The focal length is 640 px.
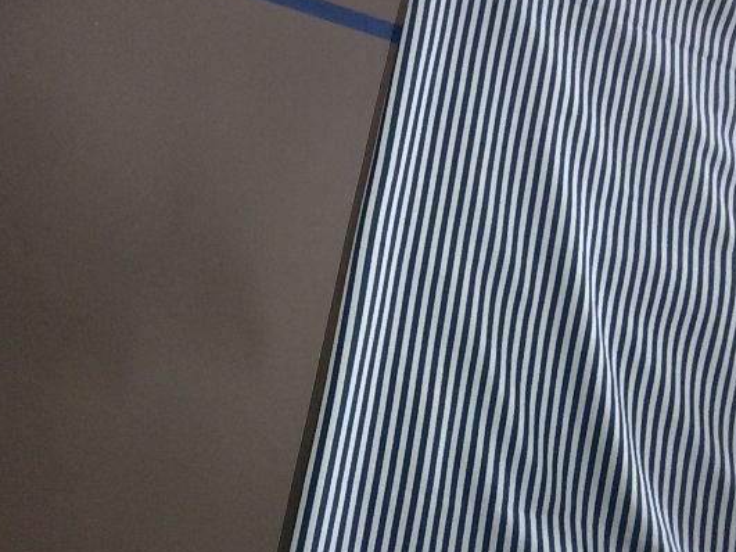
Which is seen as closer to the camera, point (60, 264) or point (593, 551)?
point (60, 264)

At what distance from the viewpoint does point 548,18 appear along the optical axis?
34.5 cm

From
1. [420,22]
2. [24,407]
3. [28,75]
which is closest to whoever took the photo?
[24,407]

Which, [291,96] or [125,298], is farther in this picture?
[291,96]

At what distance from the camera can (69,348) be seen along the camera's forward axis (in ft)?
0.914

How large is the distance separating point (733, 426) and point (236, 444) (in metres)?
0.251

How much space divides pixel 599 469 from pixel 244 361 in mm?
178

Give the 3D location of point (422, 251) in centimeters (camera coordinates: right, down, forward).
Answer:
(2.6, -1.2, 31.2)

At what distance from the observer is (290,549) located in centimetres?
28.1

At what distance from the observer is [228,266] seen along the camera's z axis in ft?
0.971

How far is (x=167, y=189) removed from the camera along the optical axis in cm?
29.6

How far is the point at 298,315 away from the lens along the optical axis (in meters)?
0.298

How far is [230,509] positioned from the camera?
0.280m

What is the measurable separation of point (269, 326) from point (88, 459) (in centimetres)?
9.5

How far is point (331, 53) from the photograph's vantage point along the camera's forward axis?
0.321 m

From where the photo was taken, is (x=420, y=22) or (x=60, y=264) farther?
(x=420, y=22)

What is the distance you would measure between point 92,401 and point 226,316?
2.63 inches

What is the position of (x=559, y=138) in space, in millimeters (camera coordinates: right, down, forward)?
(99, -71, 333)

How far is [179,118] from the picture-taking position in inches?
11.90

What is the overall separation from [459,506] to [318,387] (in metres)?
0.086

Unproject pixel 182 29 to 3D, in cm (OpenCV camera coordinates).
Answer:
(-8.7, -11.6, 30.9)

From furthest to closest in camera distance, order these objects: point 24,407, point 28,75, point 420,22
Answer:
point 420,22, point 28,75, point 24,407

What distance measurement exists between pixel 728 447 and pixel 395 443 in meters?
0.174
